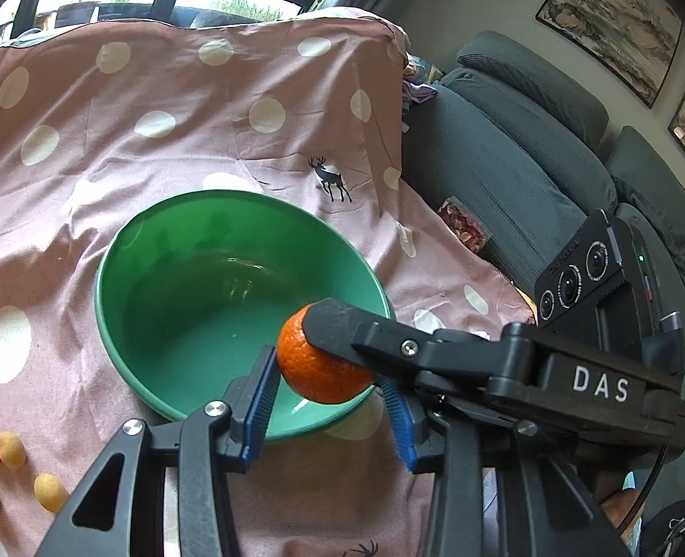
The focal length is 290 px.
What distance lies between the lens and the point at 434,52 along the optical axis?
839mm

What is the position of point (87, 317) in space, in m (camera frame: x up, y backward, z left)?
(-0.027, -0.146, 0.183)

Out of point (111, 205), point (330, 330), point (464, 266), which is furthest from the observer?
point (464, 266)

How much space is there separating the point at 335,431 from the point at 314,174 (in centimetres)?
39.0

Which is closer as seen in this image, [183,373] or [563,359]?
[563,359]

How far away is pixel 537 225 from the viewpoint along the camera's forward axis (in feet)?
1.760

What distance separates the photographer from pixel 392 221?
0.486m

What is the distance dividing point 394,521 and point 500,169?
70.0cm

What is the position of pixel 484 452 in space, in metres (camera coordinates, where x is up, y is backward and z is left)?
(-0.048, -0.062, -0.040)

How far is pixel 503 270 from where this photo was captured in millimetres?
546

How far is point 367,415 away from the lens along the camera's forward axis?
0.216m

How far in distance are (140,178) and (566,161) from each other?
36.75 inches

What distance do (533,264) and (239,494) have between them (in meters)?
0.635

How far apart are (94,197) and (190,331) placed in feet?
0.607

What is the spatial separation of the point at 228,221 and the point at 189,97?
0.313m

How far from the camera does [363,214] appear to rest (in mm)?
484

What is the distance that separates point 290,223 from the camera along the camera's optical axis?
0.833 feet

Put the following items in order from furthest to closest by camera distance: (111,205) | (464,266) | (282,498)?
(464,266) → (111,205) → (282,498)

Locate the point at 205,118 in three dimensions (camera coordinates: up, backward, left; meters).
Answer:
(0.261, -0.379, 0.221)

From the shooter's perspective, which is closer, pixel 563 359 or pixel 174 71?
pixel 563 359

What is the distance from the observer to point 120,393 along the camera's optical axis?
124mm

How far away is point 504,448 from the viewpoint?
0.061 m

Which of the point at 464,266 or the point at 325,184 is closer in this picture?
the point at 325,184
